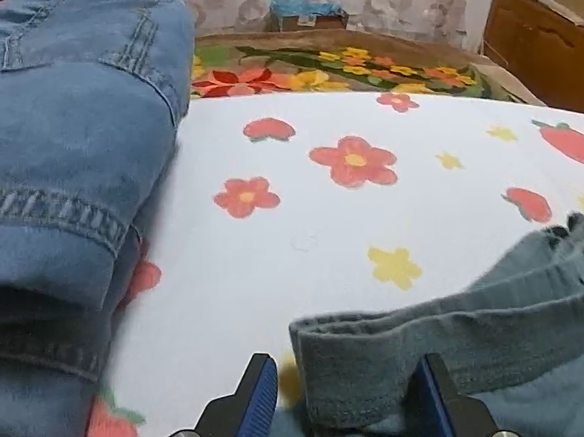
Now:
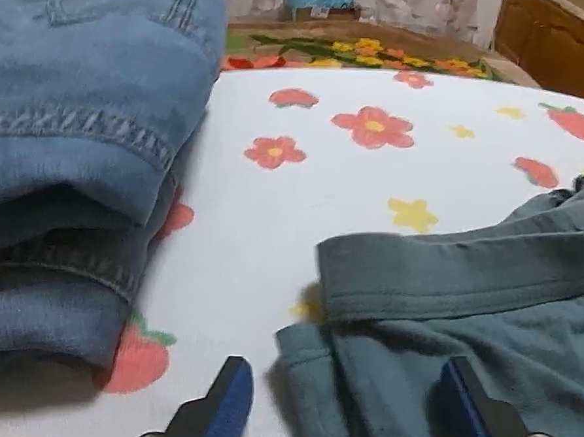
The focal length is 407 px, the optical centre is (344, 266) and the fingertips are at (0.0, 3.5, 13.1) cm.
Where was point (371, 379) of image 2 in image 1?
out of view
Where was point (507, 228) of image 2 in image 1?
[499, 293]
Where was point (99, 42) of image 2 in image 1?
[46, 99]
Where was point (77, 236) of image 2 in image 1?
[30, 326]
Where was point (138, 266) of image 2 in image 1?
[102, 342]
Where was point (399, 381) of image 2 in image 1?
out of view
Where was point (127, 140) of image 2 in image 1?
[71, 222]
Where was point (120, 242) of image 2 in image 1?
[77, 325]
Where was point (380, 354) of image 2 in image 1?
out of view
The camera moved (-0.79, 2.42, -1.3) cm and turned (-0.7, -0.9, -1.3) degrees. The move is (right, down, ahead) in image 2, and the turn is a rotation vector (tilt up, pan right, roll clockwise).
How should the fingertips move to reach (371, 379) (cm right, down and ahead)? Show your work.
Same point in image 1: out of view, so can't triangulate
Estimated depth ≈ 12.1 cm
Right of the camera = (x - centre x) · depth / focal length = (371 - 344) · 12.1 / 407 = 0.8 cm
Down from the camera = (y - centre y) · depth / focal length = (379 - 266) · 12.1 / 407 = 3.4 cm
Offset = (right, down, depth) - fingertips = (0.8, 3.4, 12.1) - (0.0, 3.5, 13.1) = (0.8, -0.1, -1.0) cm
Would closing now pinch that exact spot? yes
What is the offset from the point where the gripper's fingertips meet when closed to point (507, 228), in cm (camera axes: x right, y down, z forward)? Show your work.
Same point in image 1: (499, 293)
Lens distortion: small
Without the rotation = (499, 293) rotated by (0.7, 0.9, 1.3) degrees = (506, 292)
Shift in y = 292 - 228 = 64 px
Pixels from centre = 292 - 266 = 26 px
Depth = (focal length · move down - pixels from centre · move ahead) / shift = (407 · 2.42 - 26 · (-1.3)) / 64 = (984.94 - (-33.8)) / 64 = 1018.74 / 64 = 15.9 cm
Right of the camera ≈ 6.8 cm
Down from the camera ≈ -1.6 cm
Offset = (right, down, depth) - fingertips = (6.8, -1.6, 15.9) - (0.0, 3.5, 13.1) = (6.8, -5.1, 2.8) cm
Would closing now pinch that exact spot? no
